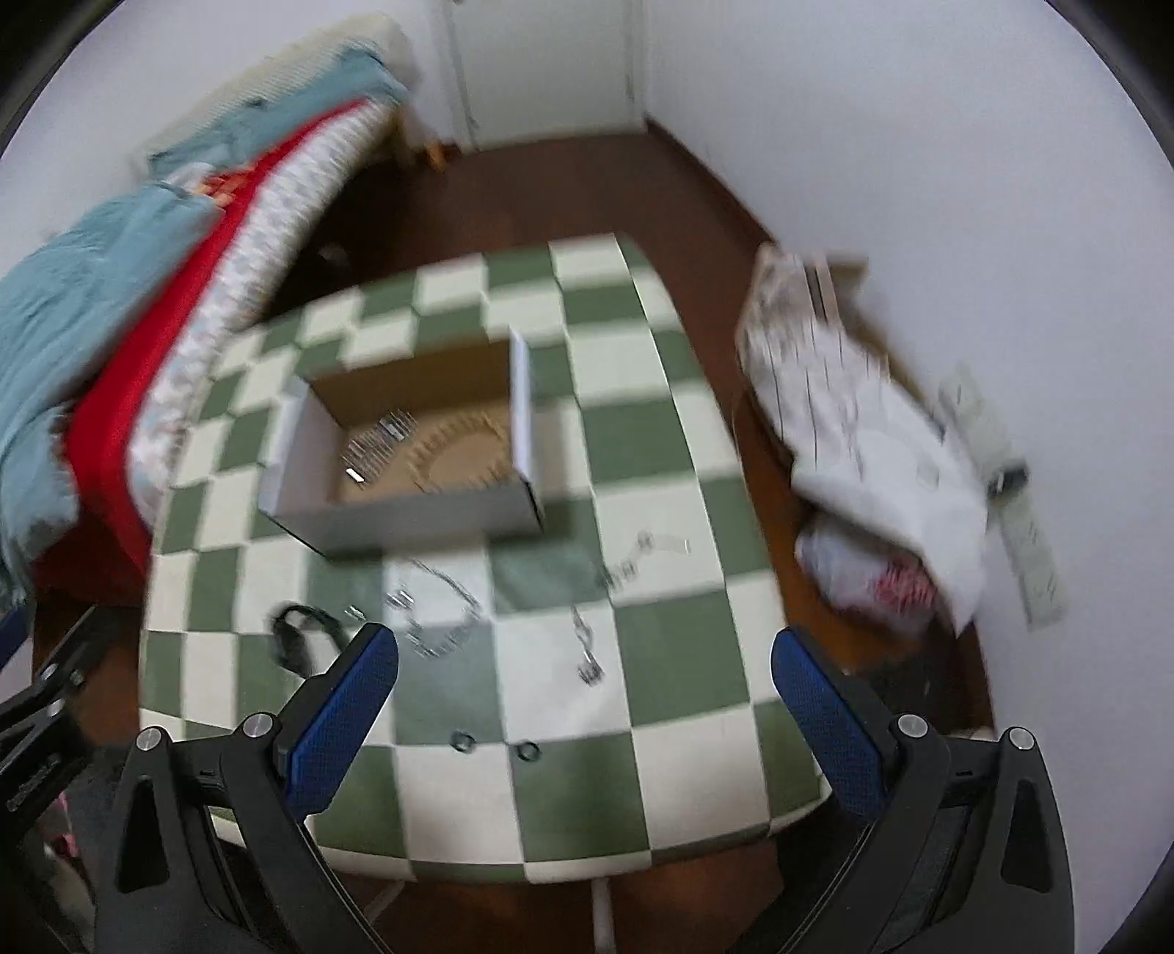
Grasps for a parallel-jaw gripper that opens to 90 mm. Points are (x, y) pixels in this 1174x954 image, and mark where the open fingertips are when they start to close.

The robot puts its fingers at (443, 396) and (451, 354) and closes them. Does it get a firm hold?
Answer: Yes

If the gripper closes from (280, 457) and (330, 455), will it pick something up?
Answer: Yes

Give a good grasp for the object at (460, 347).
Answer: [[508, 435], [550, 438]]

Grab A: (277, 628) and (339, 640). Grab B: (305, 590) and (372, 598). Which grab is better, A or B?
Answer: A

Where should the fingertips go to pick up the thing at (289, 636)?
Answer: [[277, 665], [340, 608]]

